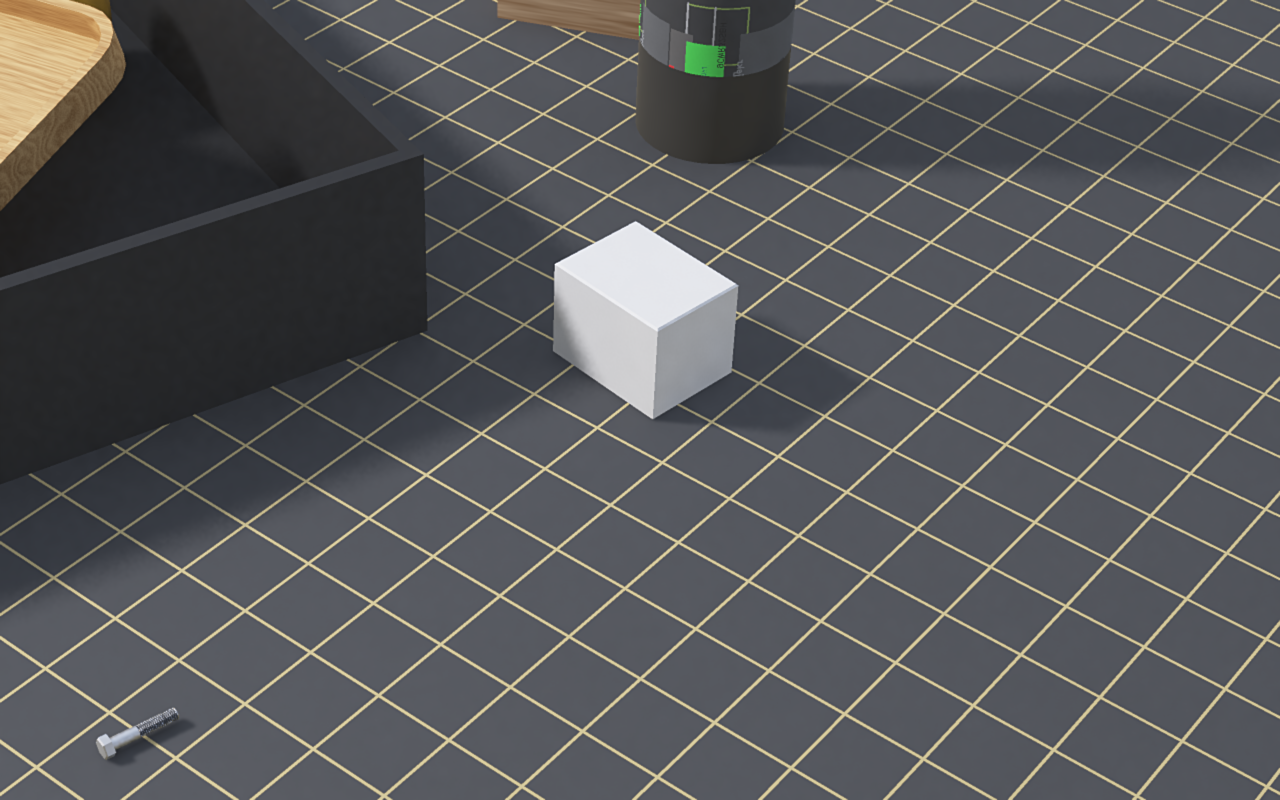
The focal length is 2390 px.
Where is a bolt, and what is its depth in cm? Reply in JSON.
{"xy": [134, 733], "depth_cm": 69.1}
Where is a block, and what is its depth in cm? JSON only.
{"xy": [644, 319], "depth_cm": 79.6}
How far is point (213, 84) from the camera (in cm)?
93.4
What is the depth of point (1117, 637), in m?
0.744
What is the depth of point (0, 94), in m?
0.851
